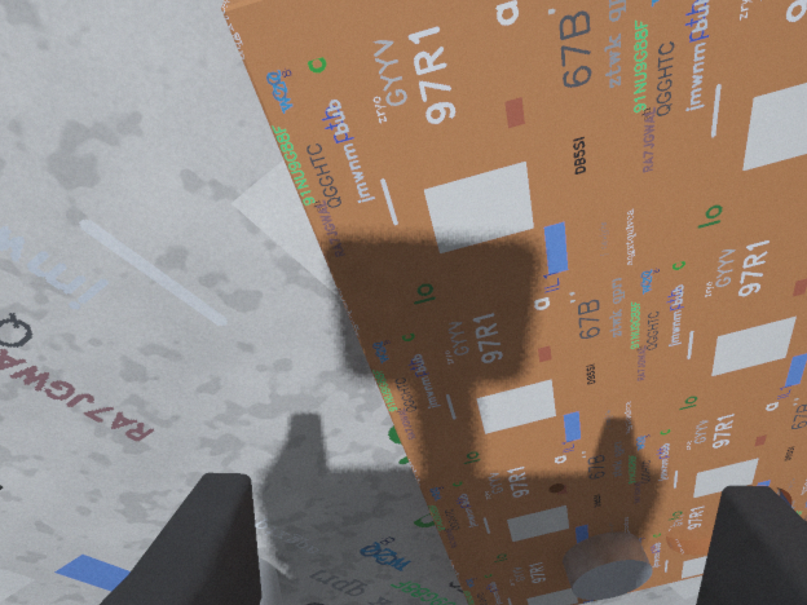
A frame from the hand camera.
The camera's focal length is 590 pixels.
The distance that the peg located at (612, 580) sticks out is 0.009 m.
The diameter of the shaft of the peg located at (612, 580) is 0.026 m.
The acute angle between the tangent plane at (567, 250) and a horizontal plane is 0°.
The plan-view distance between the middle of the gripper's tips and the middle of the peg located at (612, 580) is 0.116 m.
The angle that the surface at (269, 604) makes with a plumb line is 12°.
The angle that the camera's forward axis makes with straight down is 39°.
